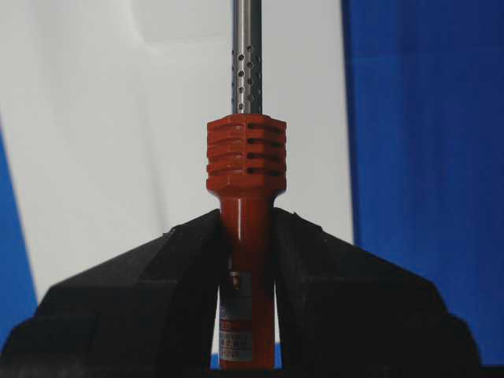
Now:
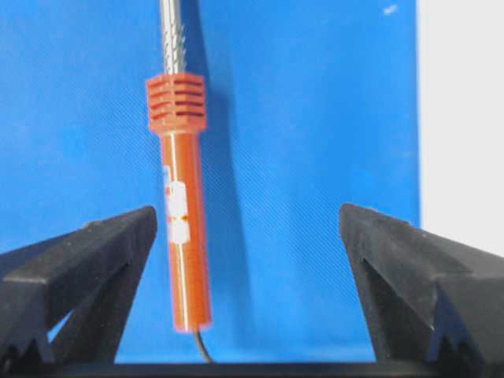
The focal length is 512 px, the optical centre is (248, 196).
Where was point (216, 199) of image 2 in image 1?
out of view
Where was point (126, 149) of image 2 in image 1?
out of view
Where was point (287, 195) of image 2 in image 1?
out of view
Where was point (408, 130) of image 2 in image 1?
out of view
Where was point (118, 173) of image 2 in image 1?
out of view
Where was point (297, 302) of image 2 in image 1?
out of view
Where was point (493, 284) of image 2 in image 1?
on the gripper
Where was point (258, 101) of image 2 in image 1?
out of view
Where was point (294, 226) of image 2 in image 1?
out of view
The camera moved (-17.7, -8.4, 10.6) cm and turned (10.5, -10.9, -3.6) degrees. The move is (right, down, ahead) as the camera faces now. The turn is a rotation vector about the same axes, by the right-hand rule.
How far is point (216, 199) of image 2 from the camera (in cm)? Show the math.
Match in image 1: out of view, so can't triangulate
Depth by eye ≈ 23.6 cm
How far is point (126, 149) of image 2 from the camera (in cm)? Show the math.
Match in image 1: out of view, so can't triangulate
Depth by eye ≈ 23.5 cm
